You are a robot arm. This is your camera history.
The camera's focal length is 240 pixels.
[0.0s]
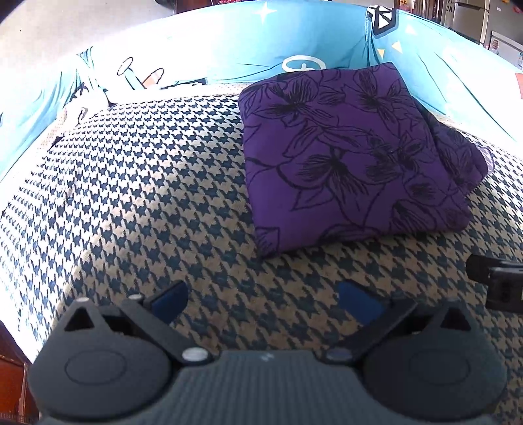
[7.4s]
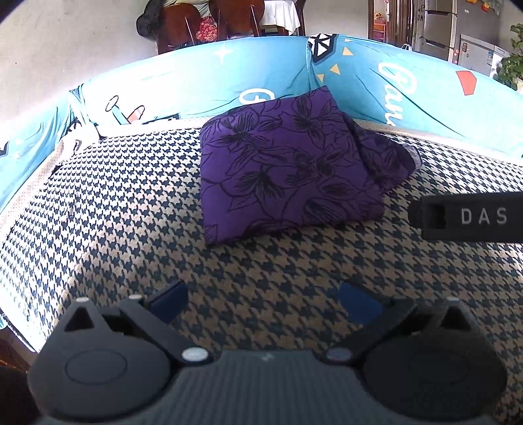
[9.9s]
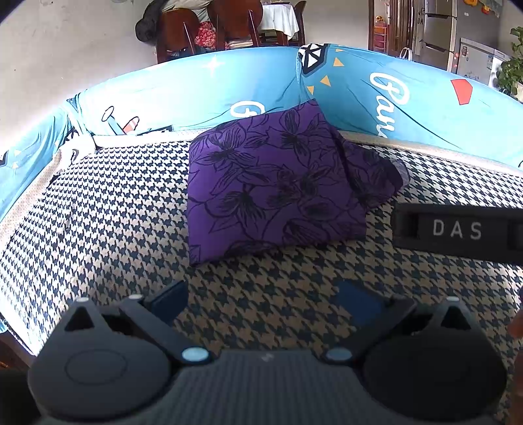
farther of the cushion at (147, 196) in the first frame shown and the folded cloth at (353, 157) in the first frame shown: The cushion
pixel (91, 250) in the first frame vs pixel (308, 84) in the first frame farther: Pixel (308, 84) in the first frame
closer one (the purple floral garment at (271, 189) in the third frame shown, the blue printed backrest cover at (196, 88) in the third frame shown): The purple floral garment
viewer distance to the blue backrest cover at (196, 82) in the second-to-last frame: 46.2 cm
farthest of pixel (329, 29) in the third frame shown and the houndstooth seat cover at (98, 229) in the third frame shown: Pixel (329, 29) in the third frame shown
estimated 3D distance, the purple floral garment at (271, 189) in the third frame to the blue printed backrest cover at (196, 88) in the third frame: 34.3 cm
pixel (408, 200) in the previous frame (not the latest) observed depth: 29.9 cm
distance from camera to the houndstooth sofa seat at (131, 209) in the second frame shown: 34.2 cm
